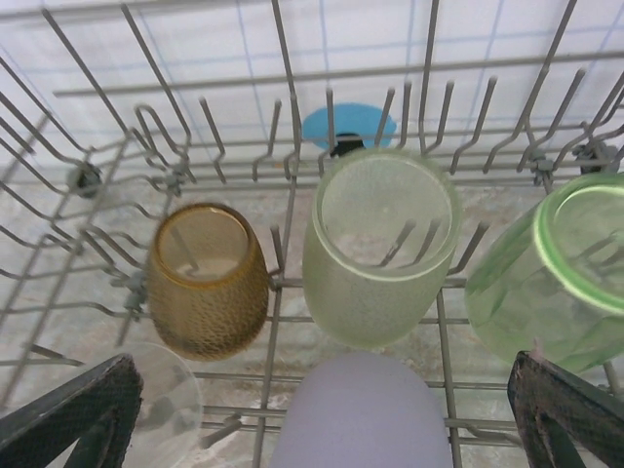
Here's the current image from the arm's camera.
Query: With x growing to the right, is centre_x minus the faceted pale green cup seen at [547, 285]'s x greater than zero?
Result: no
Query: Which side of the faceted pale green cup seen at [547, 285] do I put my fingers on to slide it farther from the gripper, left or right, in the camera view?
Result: left
